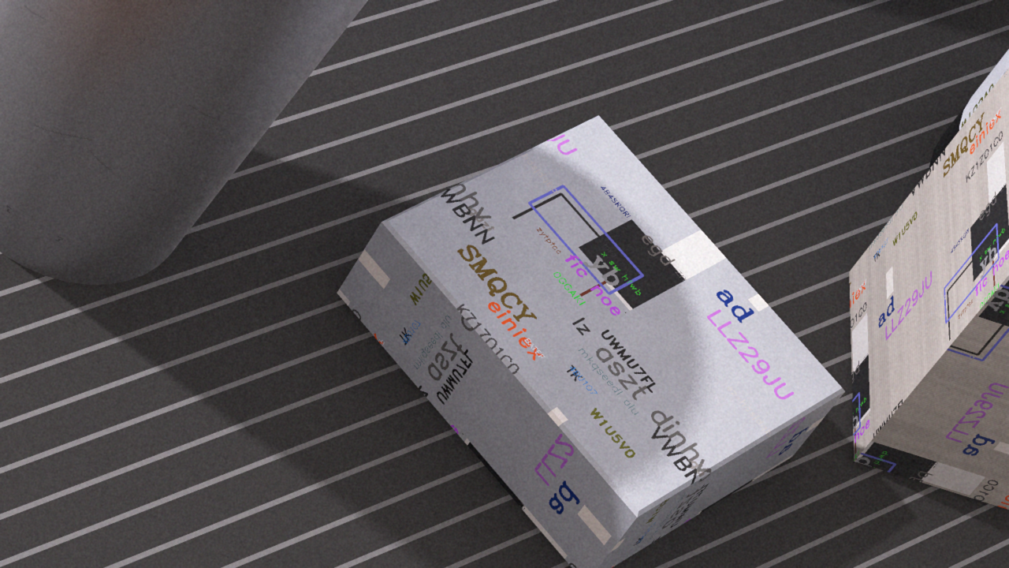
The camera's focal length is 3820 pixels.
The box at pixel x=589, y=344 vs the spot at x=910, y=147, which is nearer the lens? box at pixel x=589, y=344
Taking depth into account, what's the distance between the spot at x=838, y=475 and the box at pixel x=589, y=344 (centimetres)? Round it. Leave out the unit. 8
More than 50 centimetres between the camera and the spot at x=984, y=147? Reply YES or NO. YES
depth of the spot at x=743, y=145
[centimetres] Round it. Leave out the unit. 90
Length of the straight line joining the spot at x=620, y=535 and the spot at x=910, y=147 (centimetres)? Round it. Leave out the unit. 18
